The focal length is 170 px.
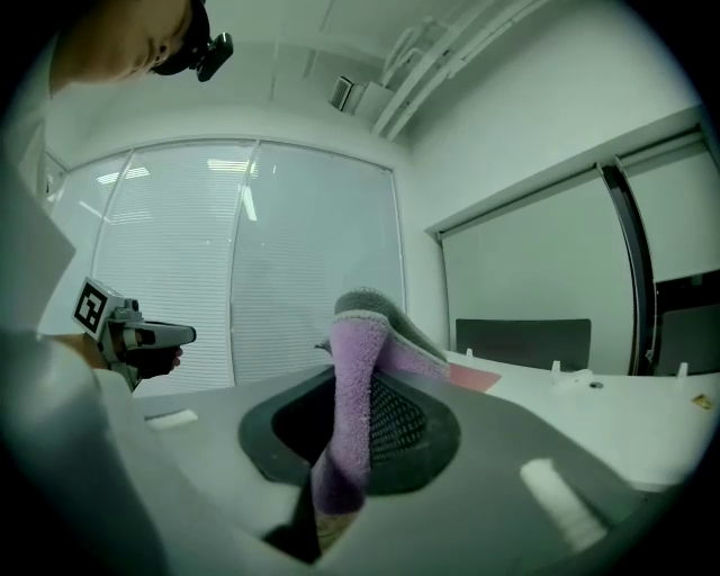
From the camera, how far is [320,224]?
47.13 inches

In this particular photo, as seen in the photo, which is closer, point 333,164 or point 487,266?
point 487,266

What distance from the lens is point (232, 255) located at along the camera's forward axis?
37.03 inches

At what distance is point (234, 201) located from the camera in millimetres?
968

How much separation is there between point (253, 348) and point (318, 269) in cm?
66.7

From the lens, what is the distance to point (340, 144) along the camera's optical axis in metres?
1.346

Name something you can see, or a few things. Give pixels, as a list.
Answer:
- purple cloth [354,384]

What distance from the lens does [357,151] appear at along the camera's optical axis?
1.406 m

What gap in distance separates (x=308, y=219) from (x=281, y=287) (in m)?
0.521

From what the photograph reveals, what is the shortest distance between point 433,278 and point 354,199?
39.15 inches

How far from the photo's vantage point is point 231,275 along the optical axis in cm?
92.7

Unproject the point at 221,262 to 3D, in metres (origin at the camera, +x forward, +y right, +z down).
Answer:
(0.907, -0.858, -0.129)

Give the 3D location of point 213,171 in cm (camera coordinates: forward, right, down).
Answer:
(90.5, -107.2, -83.5)

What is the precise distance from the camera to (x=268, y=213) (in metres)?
1.063

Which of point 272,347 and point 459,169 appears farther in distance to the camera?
point 459,169

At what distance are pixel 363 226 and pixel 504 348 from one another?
4.307ft

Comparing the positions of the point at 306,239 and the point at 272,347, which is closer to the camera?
the point at 272,347

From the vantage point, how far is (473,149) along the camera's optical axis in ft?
3.353
